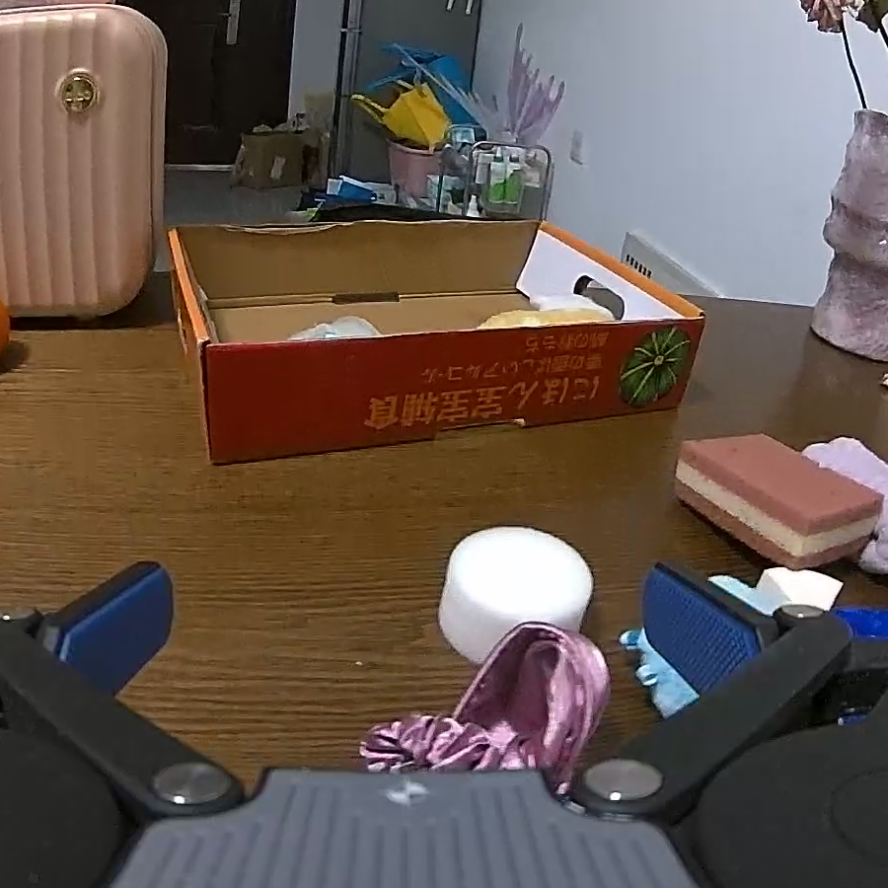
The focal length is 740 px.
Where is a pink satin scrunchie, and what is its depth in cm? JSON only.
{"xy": [512, 714], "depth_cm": 21.0}
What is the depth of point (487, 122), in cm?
256.3
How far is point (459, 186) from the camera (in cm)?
223.2
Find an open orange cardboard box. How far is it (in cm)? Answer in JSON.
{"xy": [443, 389], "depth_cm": 41.3}
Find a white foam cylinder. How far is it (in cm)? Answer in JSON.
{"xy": [517, 586], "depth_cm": 27.7}
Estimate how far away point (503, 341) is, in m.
0.412
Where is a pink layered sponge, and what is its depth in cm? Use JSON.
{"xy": [774, 497], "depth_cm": 32.5}
